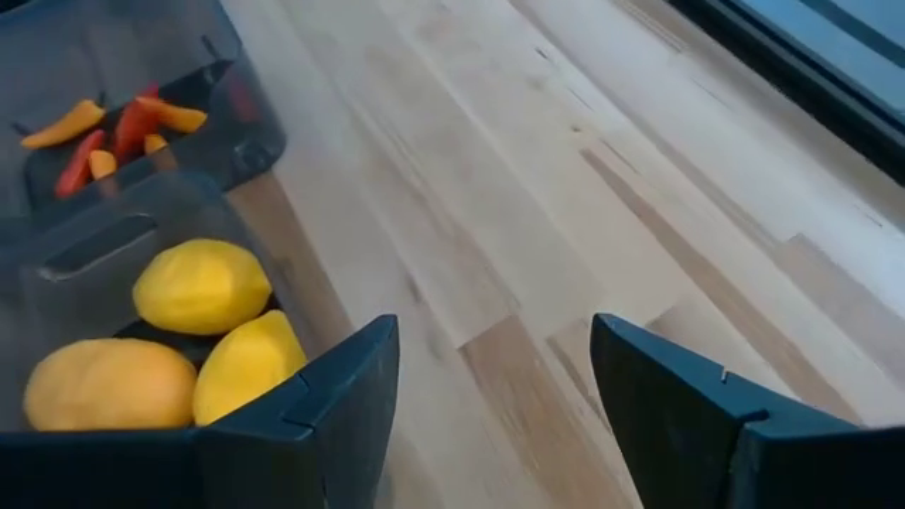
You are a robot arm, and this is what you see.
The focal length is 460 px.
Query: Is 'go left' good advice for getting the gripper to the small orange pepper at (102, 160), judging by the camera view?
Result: Yes
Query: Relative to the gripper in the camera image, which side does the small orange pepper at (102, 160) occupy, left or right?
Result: Left
